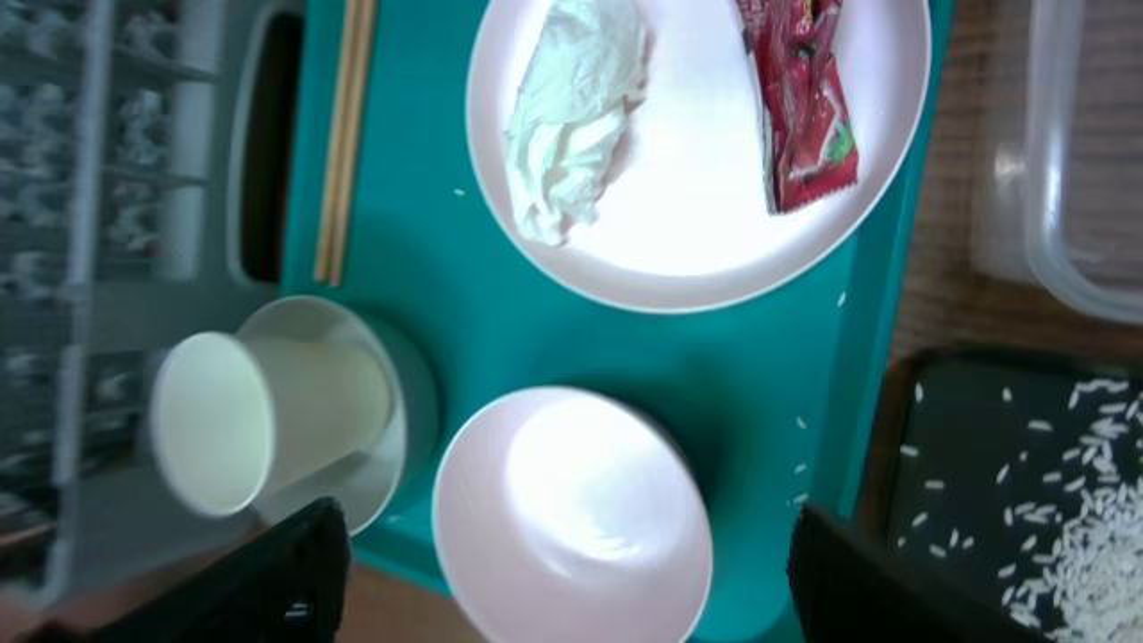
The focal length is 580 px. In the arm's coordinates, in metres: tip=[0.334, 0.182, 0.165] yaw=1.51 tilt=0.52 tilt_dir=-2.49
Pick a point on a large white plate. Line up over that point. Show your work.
Large white plate: pixel (684, 250)
Spot straight below the gripper: (704, 381)
Gap right in the picture ≈ -0.009 m
Gap up in the picture ≈ 0.058 m
Picture right, in the arm's axes = (cos(yaw), sin(yaw)) = (cos(1.51), sin(1.51)) = (0.061, 0.998)
Picture up, in the arm's axes = (-sin(yaw), cos(yaw)) = (-0.998, 0.061)
Move = gap right × picture right + gap up × picture up = -0.009 × (0.061, 0.998) + 0.058 × (-0.998, 0.061) = (-0.058, -0.005) m
Goal = tip + move = (0.334, 0.182) + (-0.058, -0.005) = (0.276, 0.177) m
Distance to move = √((-0.058)² + (-0.005)²) = 0.058 m
Lined up before the move (within 0.02 m)? 0.058 ≥ 0.02, so no
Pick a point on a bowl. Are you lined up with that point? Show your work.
Bowl: pixel (568, 511)
Spot straight below the gripper: (704, 381)
Gap right in the picture ≈ -0.061 m
Gap up in the picture ≈ -0.065 m
Picture right, in the arm's axes = (cos(yaw), sin(yaw)) = (cos(1.51), sin(1.51)) = (0.061, 0.998)
Picture up, in the arm's axes = (-sin(yaw), cos(yaw)) = (-0.998, 0.061)
Move = gap right × picture right + gap up × picture up = -0.061 × (0.061, 0.998) + (-0.065) × (-0.998, 0.061) = (0.061, -0.065) m
Goal = tip + move = (0.334, 0.182) + (0.061, -0.065) = (0.395, 0.117) m
Distance to move = √(0.061² + (-0.065)²) = 0.089 m
Lined up (within 0.02 m)? 0.089 ≥ 0.02, so no
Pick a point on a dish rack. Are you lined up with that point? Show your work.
Dish rack: pixel (125, 100)
Spot straight below the gripper: (704, 381)
Gap right in the picture ≈ -0.249 m
Gap up in the picture ≈ 0.126 m
Picture right, in the arm's axes = (cos(yaw), sin(yaw)) = (cos(1.51), sin(1.51)) = (0.061, 0.998)
Picture up, in the arm's axes = (-sin(yaw), cos(yaw)) = (-0.998, 0.061)
Move = gap right × picture right + gap up × picture up = -0.249 × (0.061, 0.998) + 0.126 × (-0.998, 0.061) = (-0.141, -0.241) m
Goal = tip + move = (0.334, 0.182) + (-0.141, -0.241) = (0.193, -0.059) m
Distance to move = √((-0.141)² + (-0.241)²) = 0.279 m
Lined up (within 0.02 m)? 0.279 ≥ 0.02, so no
